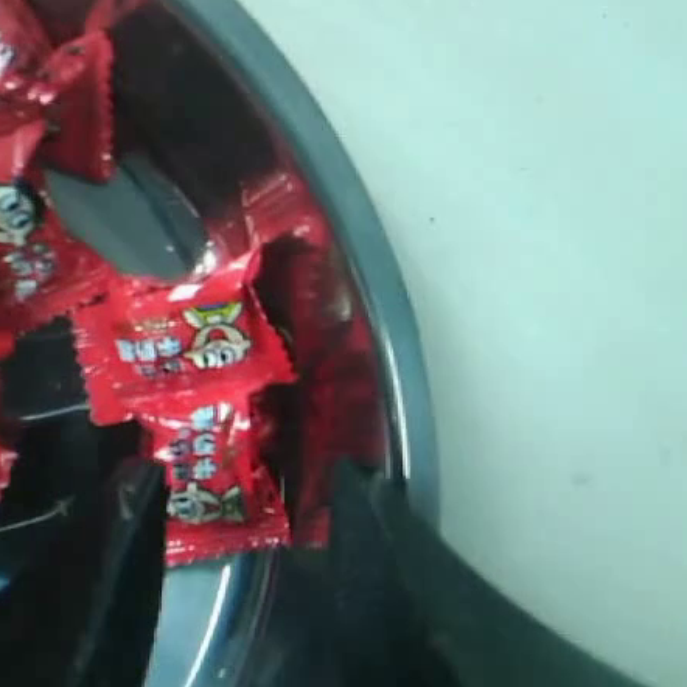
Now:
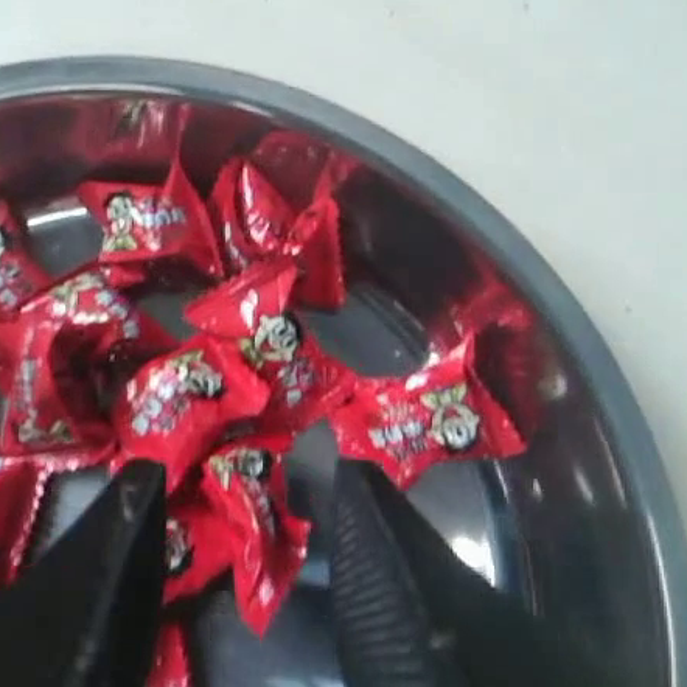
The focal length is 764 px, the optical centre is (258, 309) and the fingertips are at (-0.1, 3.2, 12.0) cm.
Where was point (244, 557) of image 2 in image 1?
out of view
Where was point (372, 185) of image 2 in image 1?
[161, 28]
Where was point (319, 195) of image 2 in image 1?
[90, 26]
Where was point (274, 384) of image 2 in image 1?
out of view
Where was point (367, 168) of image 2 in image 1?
[157, 3]
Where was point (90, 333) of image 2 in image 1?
out of view
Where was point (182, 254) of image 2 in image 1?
out of view
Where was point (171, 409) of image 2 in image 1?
out of view
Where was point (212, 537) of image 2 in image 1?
out of view
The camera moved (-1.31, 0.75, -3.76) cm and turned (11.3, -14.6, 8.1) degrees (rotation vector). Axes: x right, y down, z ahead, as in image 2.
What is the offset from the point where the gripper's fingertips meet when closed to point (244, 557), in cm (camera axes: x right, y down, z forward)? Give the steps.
Same point in image 1: out of view, so can't triangulate
Depth ≈ 16.3 cm
Right of the camera = (x - centre x) · depth / focal length = (244 - 258) · 16.3 / 764 = -0.3 cm
Down from the camera = (y - centre y) · depth / focal length = (557 - 309) · 16.3 / 764 = 5.3 cm
From the fingertips = (right, down, depth) - fingertips = (-0.3, 5.3, 16.3) - (-0.1, 3.2, 12.0) = (-0.2, 2.1, 4.3) cm
Between the fingers? no
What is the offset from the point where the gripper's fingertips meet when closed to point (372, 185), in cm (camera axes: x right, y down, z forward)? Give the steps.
Same point in image 1: (161, 28)
Lens distortion: small
Corrected for the turn = (161, 28) rotated by (-11.3, 14.6, -8.1) degrees = (330, 193)
Parallax in x = 330 - 372 = -42 px
Pixels from centre = 330 - 258 = 72 px
Depth = (focal length · move right - pixels from centre · move ahead) / parallax = (764 · (-1.31) - 72 · (-3.76)) / (-42) = (-1000.84 - (-270.72)) / (-42) = -730.12 / (-42) = 17.4 cm
Right of the camera = (x - centre x) · depth / focal length = (372 - 258) · 17.4 / 764 = 2.6 cm
Down from the camera = (y - centre y) · depth / focal length = (185 - 309) · 17.4 / 764 = -2.8 cm
From the fingertips = (right, down, depth) - fingertips = (2.6, -2.8, 17.4) - (-0.1, 3.2, 12.0) = (2.7, -6.0, 5.4) cm
Between the fingers? no
